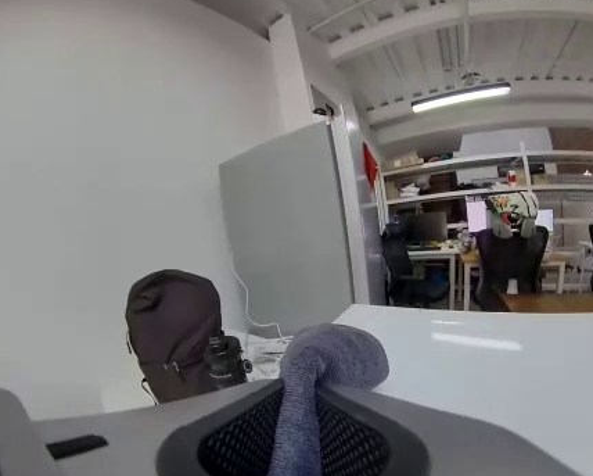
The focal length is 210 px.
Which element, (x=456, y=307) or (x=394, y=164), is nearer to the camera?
(x=456, y=307)

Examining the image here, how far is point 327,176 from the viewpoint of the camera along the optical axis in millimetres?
638

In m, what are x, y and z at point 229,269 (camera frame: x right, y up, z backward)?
(-0.311, -0.142, -0.929)

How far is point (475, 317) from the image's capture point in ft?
0.69

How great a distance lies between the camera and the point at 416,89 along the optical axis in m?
2.40

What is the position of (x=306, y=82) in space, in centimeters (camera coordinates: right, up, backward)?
(6.5, 103.8, -126.2)

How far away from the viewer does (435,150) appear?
3.30m

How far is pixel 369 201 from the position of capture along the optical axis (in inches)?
30.16

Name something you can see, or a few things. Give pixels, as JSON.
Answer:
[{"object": "cloth", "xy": [331, 355]}]

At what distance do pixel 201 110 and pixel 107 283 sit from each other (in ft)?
2.82

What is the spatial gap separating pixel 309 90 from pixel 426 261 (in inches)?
86.29

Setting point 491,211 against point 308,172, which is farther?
point 491,211

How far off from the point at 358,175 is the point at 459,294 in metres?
2.48

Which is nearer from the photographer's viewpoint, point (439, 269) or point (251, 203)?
point (251, 203)

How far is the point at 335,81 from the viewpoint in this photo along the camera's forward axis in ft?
5.54

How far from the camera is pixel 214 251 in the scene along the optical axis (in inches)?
34.88

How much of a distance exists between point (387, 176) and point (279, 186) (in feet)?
8.79

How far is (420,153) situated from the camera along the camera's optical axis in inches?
135.08
